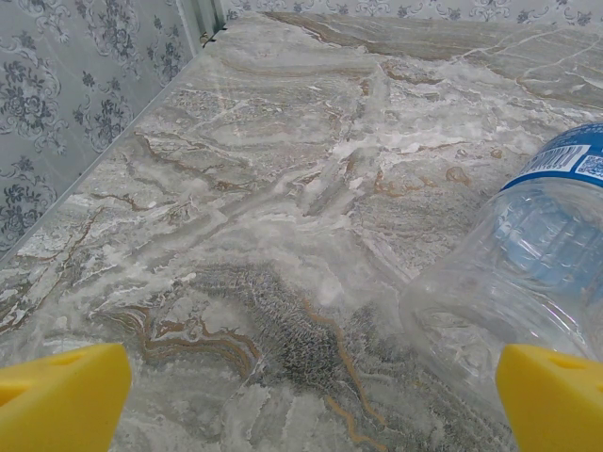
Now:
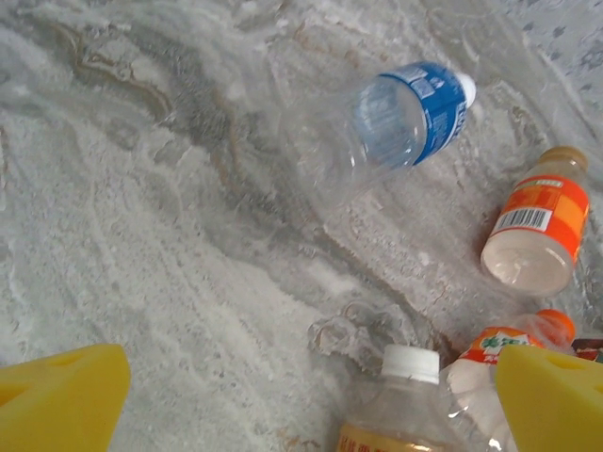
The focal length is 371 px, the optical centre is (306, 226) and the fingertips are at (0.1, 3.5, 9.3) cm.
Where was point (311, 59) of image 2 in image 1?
[407, 204]
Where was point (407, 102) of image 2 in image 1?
[587, 200]
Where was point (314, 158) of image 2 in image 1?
[478, 345]
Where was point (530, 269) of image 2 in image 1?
out of view
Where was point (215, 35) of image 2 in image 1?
[285, 236]
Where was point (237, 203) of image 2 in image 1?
out of view
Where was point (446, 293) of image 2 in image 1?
out of view
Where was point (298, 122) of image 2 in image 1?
[427, 299]
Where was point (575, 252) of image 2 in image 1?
out of view
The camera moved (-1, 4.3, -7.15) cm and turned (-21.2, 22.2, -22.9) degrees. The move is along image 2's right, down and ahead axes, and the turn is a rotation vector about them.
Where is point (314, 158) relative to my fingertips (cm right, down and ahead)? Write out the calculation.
In image 1: (478, 345)
Lens distortion: small
With the camera's turn undone = (478, 345) rotated by (21.2, -22.2, 22.9) degrees = (295, 225)
Shift in y = 225 - 158 = 67 px
Pixels from centre = 225 - 226 = -1 px
Depth = (focal length · move down - pixels from centre · move ahead) / shift = (371 · 4.3 - (-1) · (-7.15)) / 67 = (1595.3 - 7.15) / 67 = 1588.15 / 67 = 23.7 cm
Right of the camera = (x - centre x) · depth / focal length = (314 - 306) · 23.7 / 371 = 0.5 cm
Down from the camera = (y - centre y) · depth / focal length = (158 - 226) · 23.7 / 371 = -4.3 cm
From the fingertips = (right, down, depth) - fingertips = (0.5, -4.3, 23.7) - (0.1, 3.5, 9.3) = (0.4, -7.8, 14.4) cm
Between the fingers? no
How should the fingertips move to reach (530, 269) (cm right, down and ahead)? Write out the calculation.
In image 1: out of view, so can't triangulate
Depth ≈ 26.1 cm
Right of the camera ≈ 16.0 cm
Down from the camera ≈ 3.1 cm
From the fingertips = (right, down, depth) - fingertips = (16.0, 3.1, 26.1) - (0.1, 3.5, 9.3) = (15.9, -0.4, 16.8) cm
Between the fingers? no
